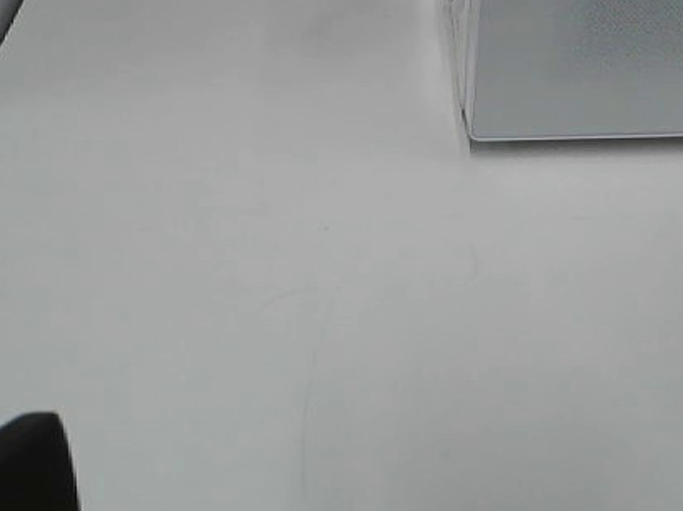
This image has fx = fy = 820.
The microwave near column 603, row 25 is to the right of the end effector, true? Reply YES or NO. YES
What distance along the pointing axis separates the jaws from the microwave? approx. 0.381 meters
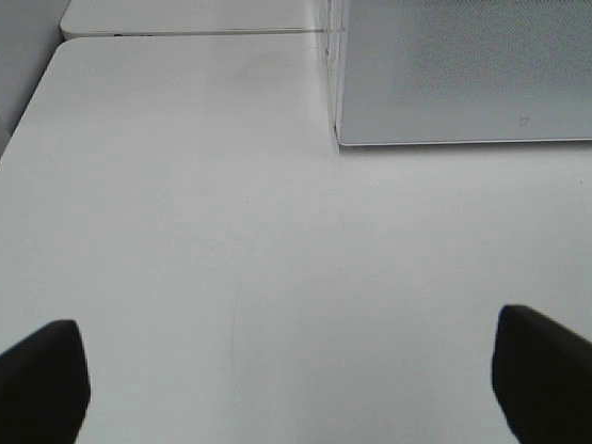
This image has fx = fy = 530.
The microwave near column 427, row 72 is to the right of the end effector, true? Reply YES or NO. YES
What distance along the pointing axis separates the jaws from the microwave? approx. 0.381 meters
